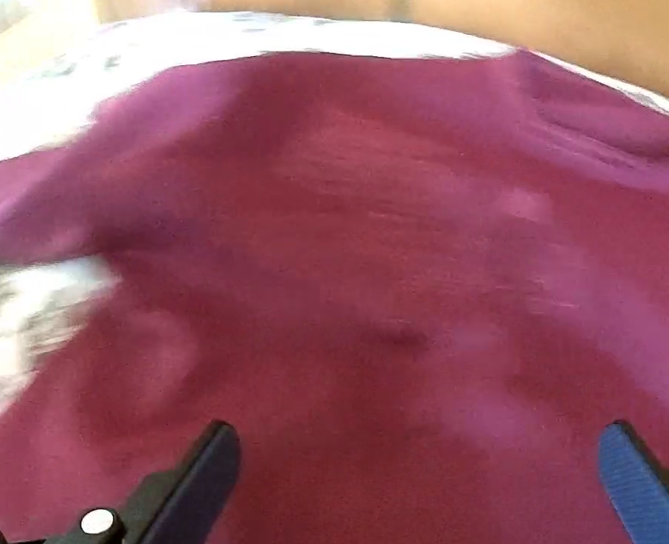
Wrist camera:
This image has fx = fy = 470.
[INFO] more distant of the surface at [315, 396] / the surface at [498, 88]: the surface at [498, 88]
[INFO] greater camera distance (the surface at [125, 132], the surface at [34, 442]): the surface at [125, 132]
[INFO] the surface at [510, 351] camera distance: 14.0 cm
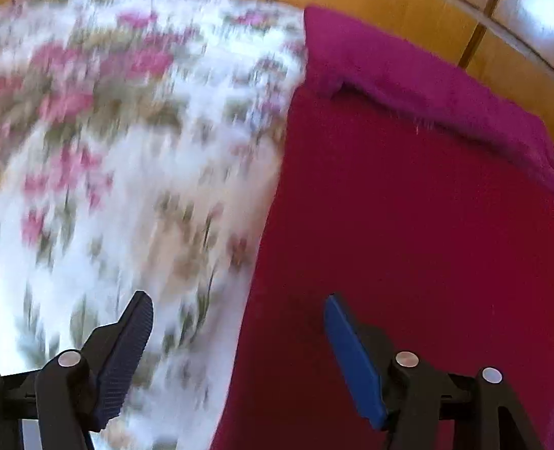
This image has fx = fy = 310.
[INFO] more distant of the surface at [1, 151] / the surface at [194, 438]: the surface at [1, 151]
[INFO] greater camera distance (the surface at [100, 18], the surface at [252, 293]): the surface at [100, 18]
[INFO] the surface at [413, 129] camera distance: 25.5 cm
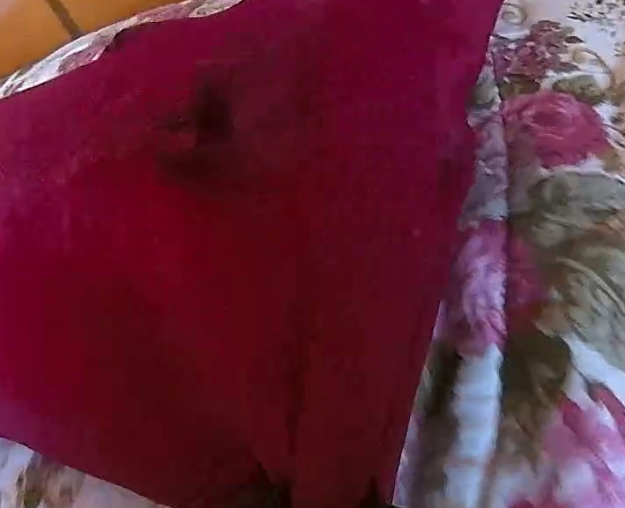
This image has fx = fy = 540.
[INFO] greater camera distance (the surface at [390, 242], the surface at [534, 464]): the surface at [390, 242]
[INFO] the surface at [175, 382] camera distance: 15.5 cm
